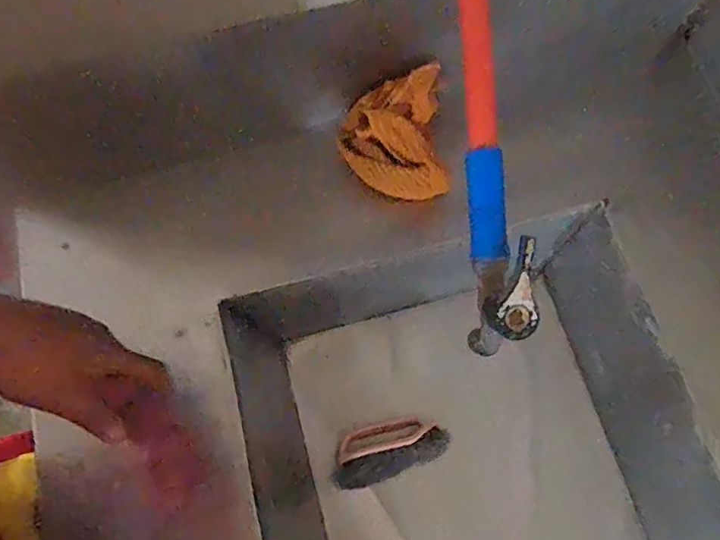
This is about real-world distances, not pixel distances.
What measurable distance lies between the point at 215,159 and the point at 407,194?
0.757 ft

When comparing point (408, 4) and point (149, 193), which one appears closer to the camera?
point (408, 4)

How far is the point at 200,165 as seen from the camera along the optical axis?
0.601 m

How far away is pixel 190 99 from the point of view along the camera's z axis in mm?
541

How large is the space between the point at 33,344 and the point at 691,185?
0.727m

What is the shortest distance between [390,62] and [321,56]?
0.272 feet

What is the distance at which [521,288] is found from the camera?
303 millimetres

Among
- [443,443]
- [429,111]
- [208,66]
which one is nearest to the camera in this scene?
[208,66]

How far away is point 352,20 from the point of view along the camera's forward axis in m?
0.525

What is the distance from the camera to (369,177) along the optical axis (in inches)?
23.49

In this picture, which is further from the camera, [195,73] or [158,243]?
[158,243]

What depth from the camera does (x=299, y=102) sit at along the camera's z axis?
58.5 centimetres

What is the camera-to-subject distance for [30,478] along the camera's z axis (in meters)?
0.521

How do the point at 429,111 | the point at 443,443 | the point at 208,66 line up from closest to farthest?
1. the point at 208,66
2. the point at 429,111
3. the point at 443,443

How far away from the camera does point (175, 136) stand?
566mm

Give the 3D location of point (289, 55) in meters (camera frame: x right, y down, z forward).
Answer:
(-0.074, -0.227, 0.536)

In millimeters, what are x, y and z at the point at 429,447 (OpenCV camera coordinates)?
(90, 231, 640)

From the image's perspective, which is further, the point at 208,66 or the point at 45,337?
the point at 208,66

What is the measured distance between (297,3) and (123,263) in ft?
1.203

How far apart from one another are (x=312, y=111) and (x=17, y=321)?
368mm

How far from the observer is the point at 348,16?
519 mm

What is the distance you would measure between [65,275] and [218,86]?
11.43 inches

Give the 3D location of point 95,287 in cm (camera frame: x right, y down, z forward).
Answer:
(-32.1, 2.1, 62.0)
